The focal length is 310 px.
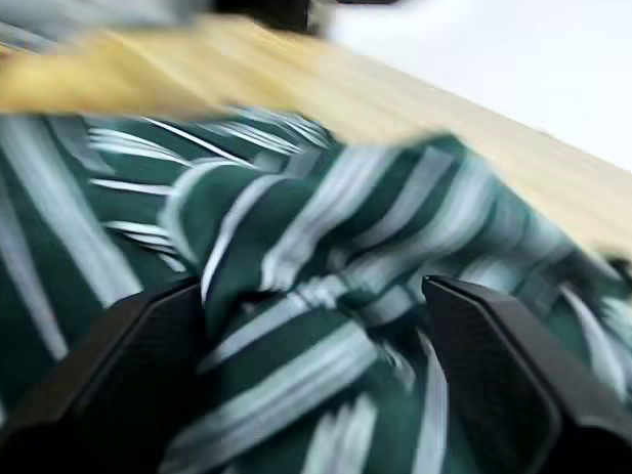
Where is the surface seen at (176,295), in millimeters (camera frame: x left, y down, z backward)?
(35, 15, -77)

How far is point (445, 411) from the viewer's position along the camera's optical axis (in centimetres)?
8.9

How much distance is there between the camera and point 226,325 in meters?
0.09

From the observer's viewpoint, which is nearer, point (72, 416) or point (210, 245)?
point (72, 416)

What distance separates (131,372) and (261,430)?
0.04 meters

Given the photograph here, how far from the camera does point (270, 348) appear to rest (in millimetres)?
88

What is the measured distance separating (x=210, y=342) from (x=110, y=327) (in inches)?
1.14

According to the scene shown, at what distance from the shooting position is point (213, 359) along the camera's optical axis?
3.36 inches

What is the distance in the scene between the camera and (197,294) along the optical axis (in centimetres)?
8.3

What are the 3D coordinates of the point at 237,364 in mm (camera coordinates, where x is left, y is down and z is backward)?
(22, 36, -85)

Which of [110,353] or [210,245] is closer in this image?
[110,353]

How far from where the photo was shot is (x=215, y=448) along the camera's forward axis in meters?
0.08

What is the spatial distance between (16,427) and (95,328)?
0.02 m

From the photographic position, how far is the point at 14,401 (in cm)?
7.2

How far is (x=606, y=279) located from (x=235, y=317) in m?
0.20

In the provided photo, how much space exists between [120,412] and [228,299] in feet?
0.13

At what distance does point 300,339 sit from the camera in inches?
3.52

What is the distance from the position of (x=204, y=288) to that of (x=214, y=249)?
0.01 metres

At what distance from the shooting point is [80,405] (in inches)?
1.92

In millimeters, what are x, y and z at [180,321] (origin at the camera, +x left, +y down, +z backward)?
(34, 21, -77)
